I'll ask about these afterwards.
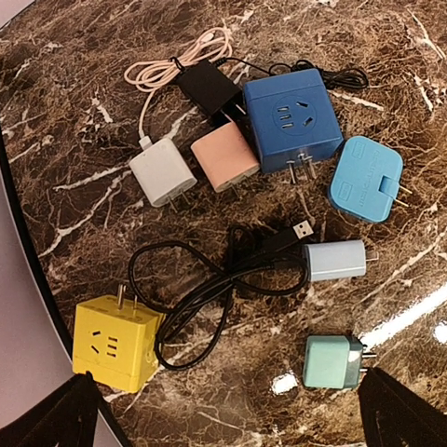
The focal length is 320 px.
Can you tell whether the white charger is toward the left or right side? right
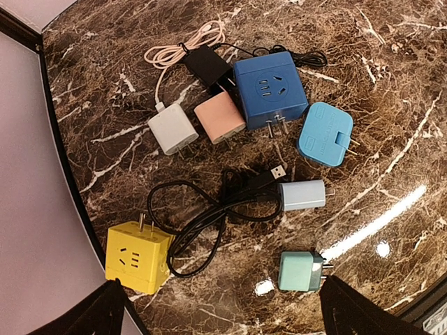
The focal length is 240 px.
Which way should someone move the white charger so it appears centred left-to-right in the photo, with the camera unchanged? left
